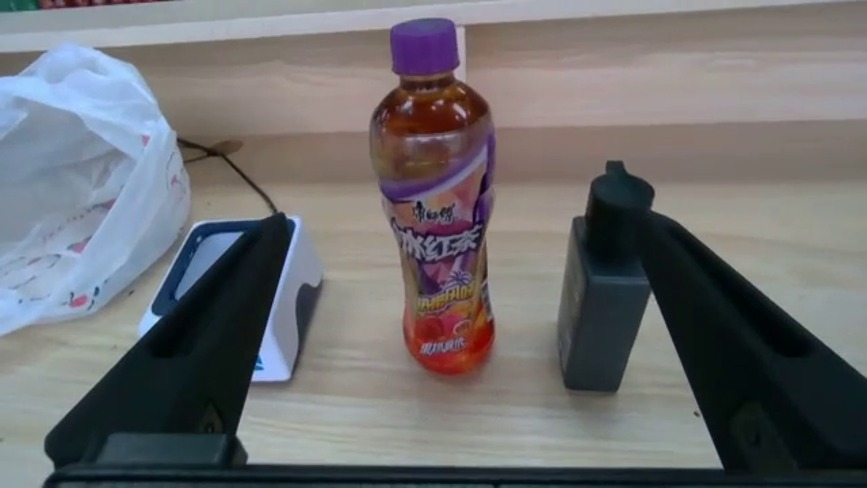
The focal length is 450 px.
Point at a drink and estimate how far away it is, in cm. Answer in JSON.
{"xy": [436, 204], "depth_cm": 21.1}
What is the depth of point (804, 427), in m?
0.065
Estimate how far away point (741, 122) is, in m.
0.549
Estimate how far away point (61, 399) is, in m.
0.339
